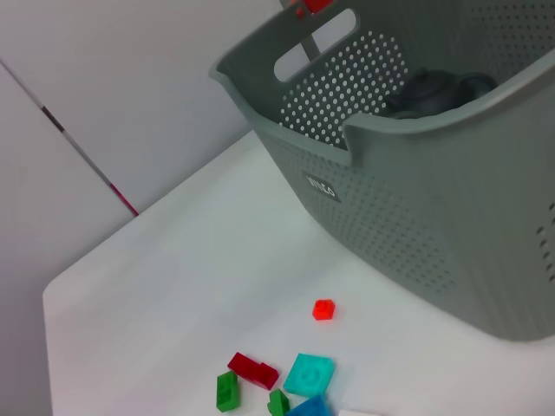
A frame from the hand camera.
The depth of pixel (61,374) is 61.0 cm.
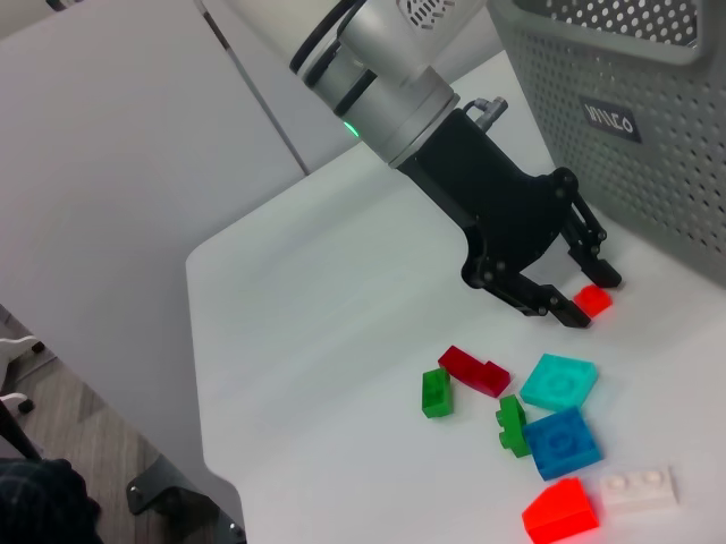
The depth of pixel (599,425) is 36.7 cm.
